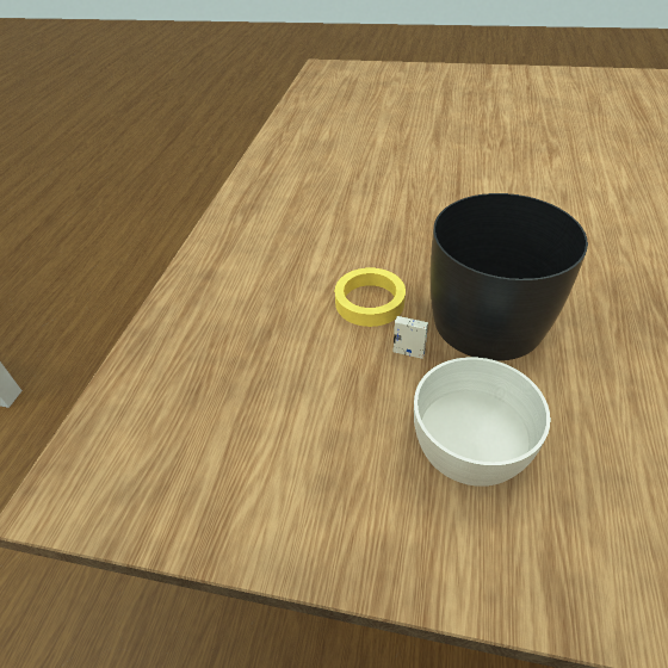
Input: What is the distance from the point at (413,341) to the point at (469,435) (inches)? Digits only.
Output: 5.6
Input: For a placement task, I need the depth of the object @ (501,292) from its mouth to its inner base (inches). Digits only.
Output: 5.5
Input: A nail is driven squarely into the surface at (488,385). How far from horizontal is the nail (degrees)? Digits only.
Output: 12
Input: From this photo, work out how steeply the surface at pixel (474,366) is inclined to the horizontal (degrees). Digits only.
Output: 87
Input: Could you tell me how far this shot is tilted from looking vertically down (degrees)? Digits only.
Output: 44
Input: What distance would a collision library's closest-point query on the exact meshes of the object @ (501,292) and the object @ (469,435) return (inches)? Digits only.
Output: 1.7
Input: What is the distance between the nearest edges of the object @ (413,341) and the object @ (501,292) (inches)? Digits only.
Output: 1.0
